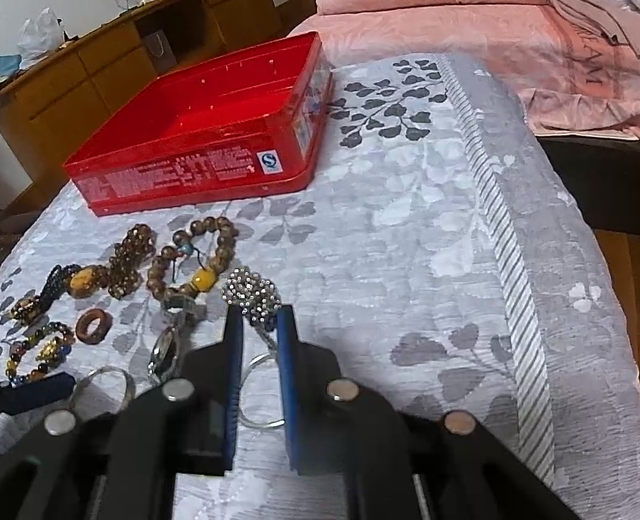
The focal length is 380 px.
Query: For the spot at pixel 63,220 and the sparkly ball keychain at 253,294, whose distance to the camera is larger?
Result: spot at pixel 63,220
Query: What's the distance from my viewpoint to the wooden cabinet at 132,53 in mm? Digits only.
Result: 1571
Query: Is it more than 400 mm from the camera to the red box at 208,139? Return a boolean.
Result: False
Query: Depth comparison between the spot at pixel 244,207 and the spot at pixel 60,229: which is farther?
Result: spot at pixel 60,229
Query: Give me the depth of the spot at pixel 520,137. I need it in mm. Digits only.
Result: 275
Query: The spot at pixel 57,127 is further than the spot at pixel 203,363 by how much in mm? Digits only.
Result: 1236
Query: Estimate depth: the spot at pixel 564,257. I need it in mm. Digits only.
Result: 190
